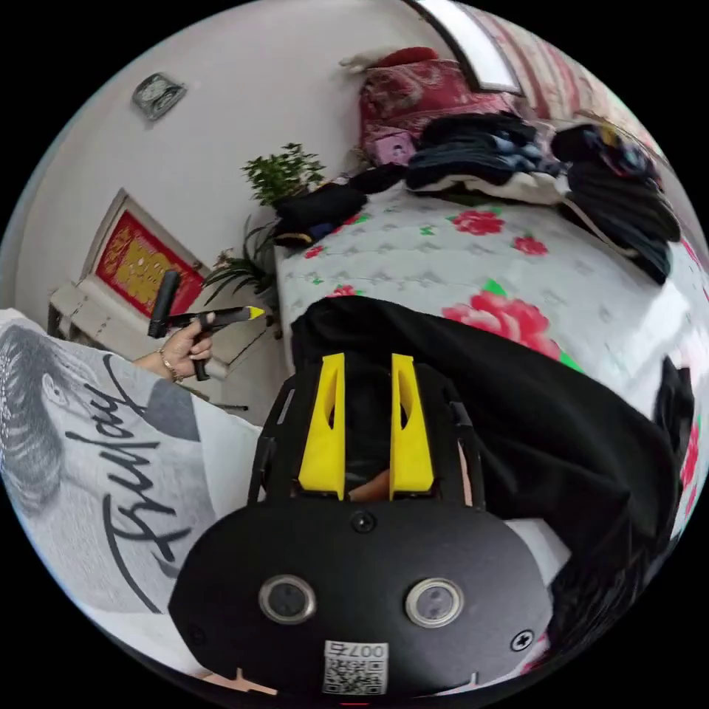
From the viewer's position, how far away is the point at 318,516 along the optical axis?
0.152ft

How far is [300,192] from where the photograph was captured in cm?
112.8

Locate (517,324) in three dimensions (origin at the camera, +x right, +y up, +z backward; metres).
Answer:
(0.353, 0.084, -0.366)

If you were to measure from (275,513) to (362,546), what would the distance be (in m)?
0.025

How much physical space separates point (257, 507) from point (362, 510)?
0.099 feet

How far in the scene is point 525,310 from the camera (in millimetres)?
369

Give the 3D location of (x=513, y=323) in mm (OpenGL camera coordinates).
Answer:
(346, 86, -371)

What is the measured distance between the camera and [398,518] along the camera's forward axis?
0.148 feet

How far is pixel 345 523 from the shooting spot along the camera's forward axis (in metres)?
0.045

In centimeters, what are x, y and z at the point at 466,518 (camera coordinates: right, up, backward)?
(3.1, -4.3, -4.3)

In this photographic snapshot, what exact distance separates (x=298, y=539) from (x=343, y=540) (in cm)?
1.2

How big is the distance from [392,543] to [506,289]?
56.9cm

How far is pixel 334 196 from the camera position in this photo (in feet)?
2.892

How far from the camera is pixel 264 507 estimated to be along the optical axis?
48 mm

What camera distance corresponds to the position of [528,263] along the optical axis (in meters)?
0.413

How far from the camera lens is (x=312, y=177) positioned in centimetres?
105.9

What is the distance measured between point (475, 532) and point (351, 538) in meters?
0.034
